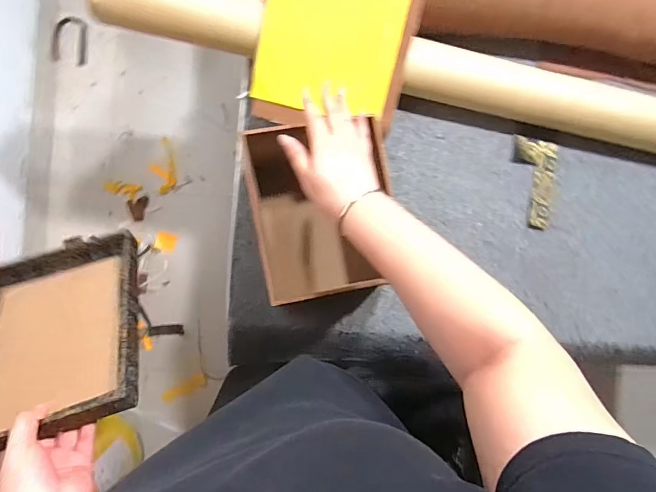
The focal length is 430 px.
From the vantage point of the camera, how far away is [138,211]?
152.1 centimetres

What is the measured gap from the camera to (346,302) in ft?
2.59

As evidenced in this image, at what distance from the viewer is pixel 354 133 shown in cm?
55.2

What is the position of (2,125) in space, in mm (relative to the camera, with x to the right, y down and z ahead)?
(-888, -329, 1249)

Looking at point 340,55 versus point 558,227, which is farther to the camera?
point 558,227

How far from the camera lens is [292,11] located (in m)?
0.73

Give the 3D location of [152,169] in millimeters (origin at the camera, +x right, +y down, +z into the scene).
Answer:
(-593, -258, 1511)

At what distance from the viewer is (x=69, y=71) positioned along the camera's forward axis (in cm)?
149.0

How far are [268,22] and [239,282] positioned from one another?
44.3 cm

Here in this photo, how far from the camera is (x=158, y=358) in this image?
58.31 inches

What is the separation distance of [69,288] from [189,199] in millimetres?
953

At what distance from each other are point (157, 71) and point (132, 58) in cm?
9.3

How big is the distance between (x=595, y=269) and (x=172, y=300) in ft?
4.21

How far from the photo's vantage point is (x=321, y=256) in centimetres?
79.7

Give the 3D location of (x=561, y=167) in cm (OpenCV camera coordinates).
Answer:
(48.9, -16.5, 87.1)

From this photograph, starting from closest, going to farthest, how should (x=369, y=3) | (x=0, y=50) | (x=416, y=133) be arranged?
(x=369, y=3) < (x=416, y=133) < (x=0, y=50)

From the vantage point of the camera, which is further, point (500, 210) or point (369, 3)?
point (500, 210)

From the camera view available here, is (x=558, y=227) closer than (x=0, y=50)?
Yes

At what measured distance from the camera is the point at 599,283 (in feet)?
2.69

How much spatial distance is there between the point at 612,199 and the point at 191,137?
49.77 inches

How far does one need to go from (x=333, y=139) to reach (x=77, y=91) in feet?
4.32

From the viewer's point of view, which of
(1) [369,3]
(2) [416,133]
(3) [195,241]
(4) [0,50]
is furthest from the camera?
(3) [195,241]

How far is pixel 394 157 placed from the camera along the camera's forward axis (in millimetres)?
793
